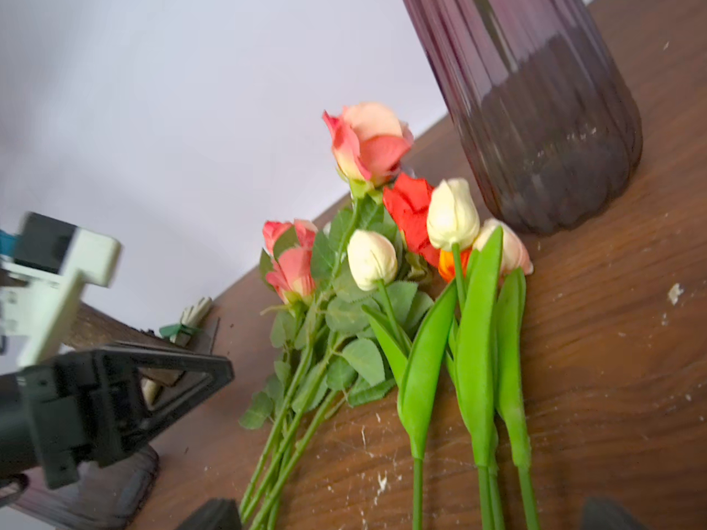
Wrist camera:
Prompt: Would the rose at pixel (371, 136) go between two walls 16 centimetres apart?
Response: yes

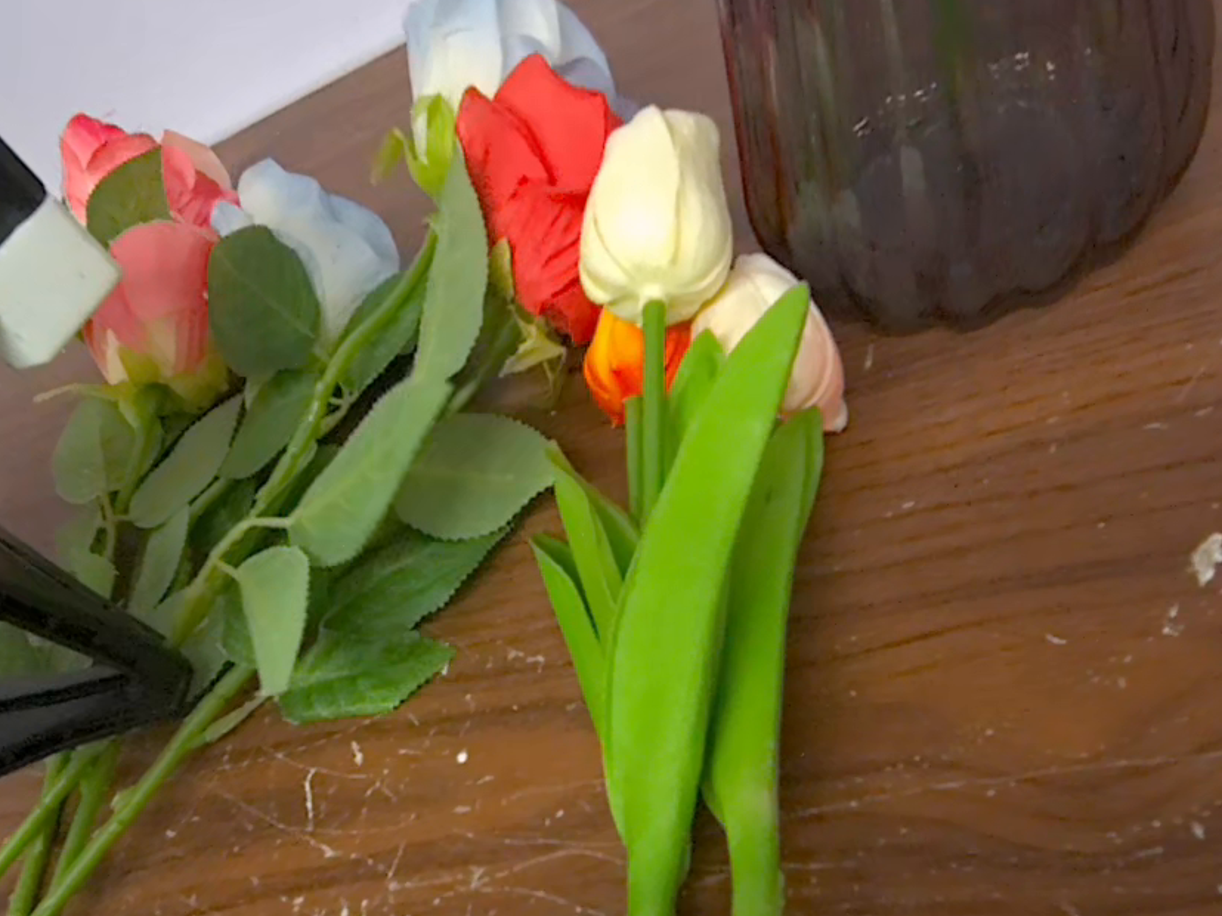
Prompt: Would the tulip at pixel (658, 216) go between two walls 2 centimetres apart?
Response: no

